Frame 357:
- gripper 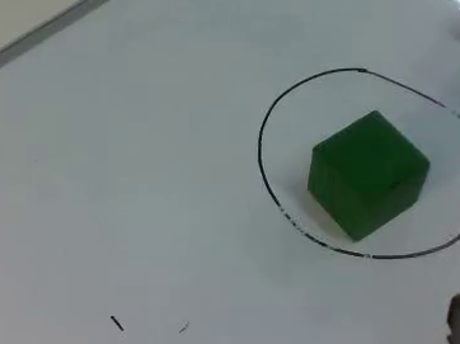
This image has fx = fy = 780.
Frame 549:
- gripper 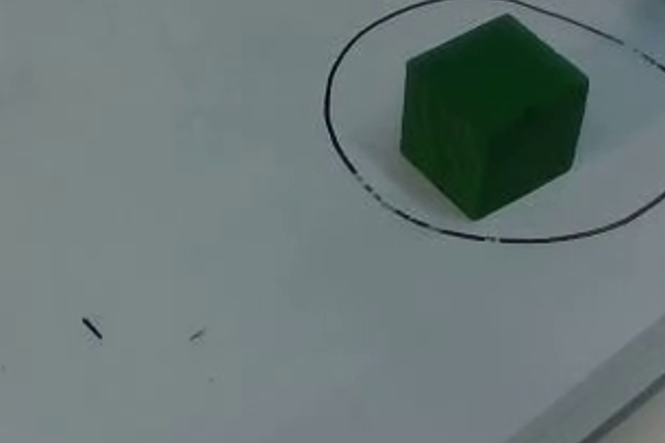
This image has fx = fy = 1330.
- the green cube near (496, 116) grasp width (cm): 7.5
